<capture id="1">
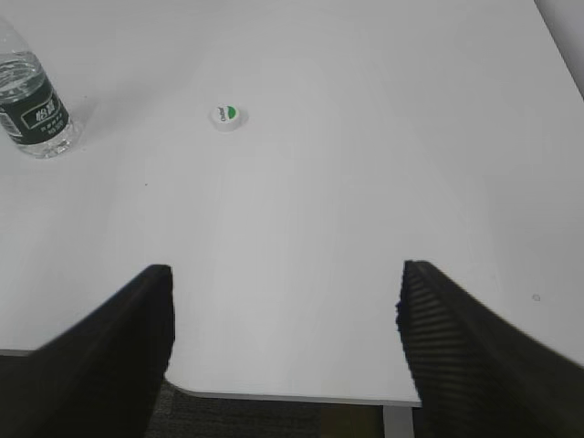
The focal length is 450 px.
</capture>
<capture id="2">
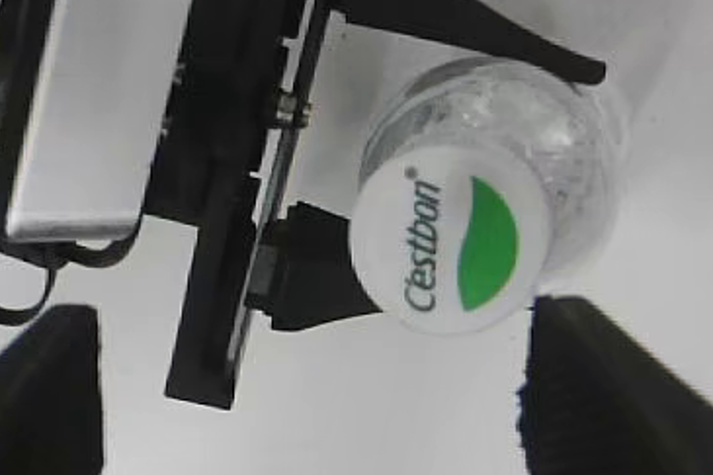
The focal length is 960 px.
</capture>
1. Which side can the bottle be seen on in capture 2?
Right.
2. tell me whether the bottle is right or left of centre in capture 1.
Left.
